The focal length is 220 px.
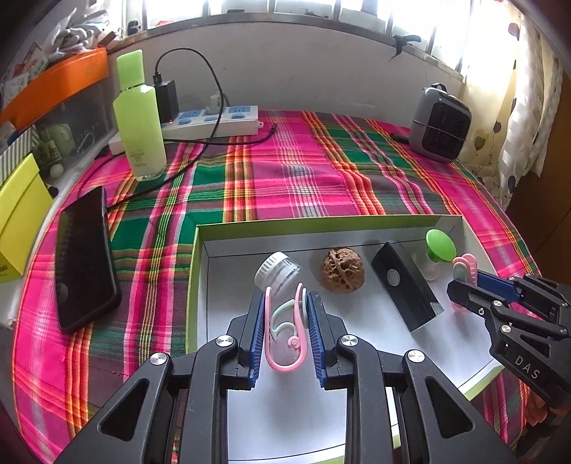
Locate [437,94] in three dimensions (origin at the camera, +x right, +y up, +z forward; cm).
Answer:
(24.8, 24.2, 23.3)

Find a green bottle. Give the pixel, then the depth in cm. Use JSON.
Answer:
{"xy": [139, 118], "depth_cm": 16.2}

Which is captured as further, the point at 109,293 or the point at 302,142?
the point at 302,142

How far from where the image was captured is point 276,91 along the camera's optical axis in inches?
16.01

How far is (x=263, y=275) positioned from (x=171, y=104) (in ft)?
1.011

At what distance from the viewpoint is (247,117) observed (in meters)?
0.280

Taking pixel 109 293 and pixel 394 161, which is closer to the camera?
pixel 109 293

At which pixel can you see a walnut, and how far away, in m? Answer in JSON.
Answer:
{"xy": [343, 271], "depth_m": 0.134}

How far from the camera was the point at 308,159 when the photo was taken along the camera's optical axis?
259 mm

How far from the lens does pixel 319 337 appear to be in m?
0.081

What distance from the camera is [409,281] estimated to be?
0.430 ft

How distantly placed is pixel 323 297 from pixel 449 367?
12.0 centimetres

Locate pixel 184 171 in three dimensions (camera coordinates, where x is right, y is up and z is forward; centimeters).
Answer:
(-11.8, 8.4, 22.9)

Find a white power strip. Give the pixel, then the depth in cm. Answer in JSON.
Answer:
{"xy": [211, 122], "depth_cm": 26.8}

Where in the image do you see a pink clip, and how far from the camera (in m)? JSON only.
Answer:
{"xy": [284, 334], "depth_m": 0.107}

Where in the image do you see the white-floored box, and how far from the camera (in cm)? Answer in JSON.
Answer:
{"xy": [200, 271], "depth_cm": 13.1}

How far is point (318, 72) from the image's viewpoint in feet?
1.247

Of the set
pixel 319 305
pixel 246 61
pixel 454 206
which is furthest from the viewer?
pixel 246 61

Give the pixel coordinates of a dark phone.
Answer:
(86,257)

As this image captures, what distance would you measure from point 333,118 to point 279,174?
0.244 metres

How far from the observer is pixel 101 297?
0.390 feet

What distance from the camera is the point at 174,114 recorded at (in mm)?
276
